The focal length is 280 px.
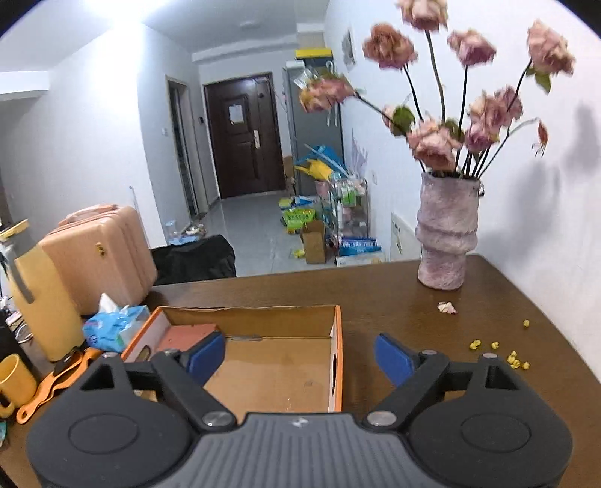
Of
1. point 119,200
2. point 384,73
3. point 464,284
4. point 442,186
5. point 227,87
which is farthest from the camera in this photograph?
point 227,87

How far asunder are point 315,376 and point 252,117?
469.8 cm

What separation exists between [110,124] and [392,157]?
2715mm

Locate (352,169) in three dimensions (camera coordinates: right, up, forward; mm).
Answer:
(474, 941, 2442)

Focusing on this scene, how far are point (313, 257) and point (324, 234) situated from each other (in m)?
0.21

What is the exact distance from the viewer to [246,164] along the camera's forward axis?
4.50 metres

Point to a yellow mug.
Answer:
[15,379]

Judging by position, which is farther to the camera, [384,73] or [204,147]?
[204,147]

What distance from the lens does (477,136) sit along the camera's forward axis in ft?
1.03

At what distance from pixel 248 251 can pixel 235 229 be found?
736mm

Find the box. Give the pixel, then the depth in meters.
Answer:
(336, 357), 0.351 meters

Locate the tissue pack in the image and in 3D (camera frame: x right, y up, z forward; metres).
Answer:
(115, 325), at (-0.367, -0.107, 0.455)

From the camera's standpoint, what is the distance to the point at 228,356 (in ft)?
1.48

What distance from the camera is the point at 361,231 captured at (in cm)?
216.8

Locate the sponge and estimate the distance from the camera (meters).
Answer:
(186, 336), 0.455 meters

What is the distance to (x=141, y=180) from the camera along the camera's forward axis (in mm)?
2413

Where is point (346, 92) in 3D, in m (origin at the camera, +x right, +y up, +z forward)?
(0.060, 0.238, 0.313)

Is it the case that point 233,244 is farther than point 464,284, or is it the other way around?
point 233,244

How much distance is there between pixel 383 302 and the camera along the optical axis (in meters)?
0.54

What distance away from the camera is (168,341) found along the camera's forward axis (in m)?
0.45

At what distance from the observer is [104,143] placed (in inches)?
85.07
